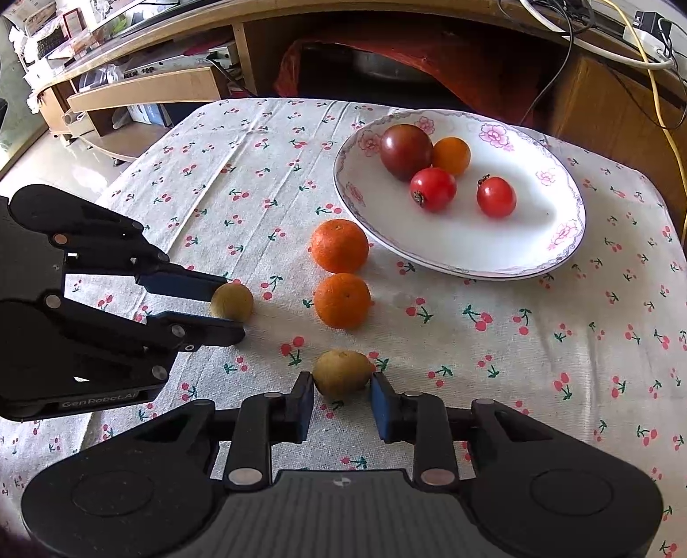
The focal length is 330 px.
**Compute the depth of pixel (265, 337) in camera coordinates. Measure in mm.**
184 millimetres

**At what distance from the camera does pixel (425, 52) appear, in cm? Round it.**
31 centimetres

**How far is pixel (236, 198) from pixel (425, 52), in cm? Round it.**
28 centimetres

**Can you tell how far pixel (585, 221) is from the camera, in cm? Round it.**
17 centimetres

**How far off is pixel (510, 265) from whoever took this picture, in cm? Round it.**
18 centimetres

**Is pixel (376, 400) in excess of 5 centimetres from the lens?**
yes

